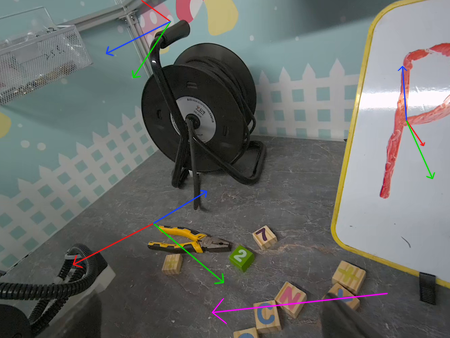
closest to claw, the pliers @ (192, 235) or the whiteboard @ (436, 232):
The whiteboard.
